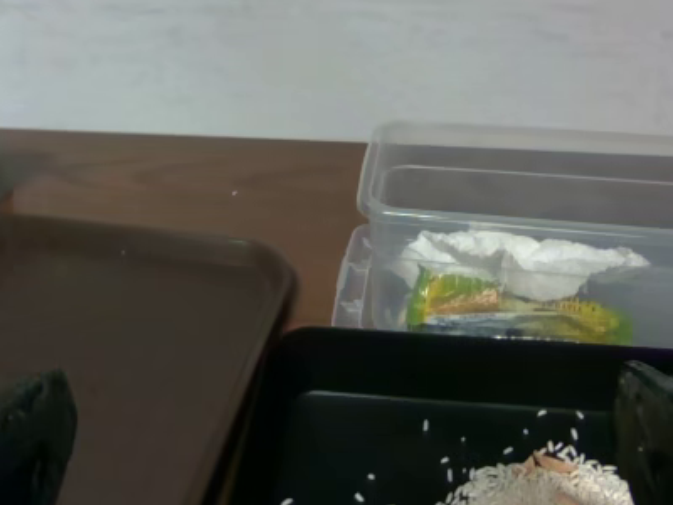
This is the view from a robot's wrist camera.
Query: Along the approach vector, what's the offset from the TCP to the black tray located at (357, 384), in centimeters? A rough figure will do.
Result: 17 centimeters from the fingertips.
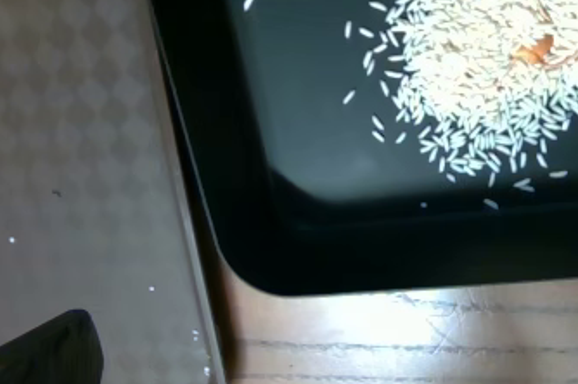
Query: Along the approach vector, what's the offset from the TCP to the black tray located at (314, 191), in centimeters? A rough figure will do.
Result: 14 centimeters from the fingertips.
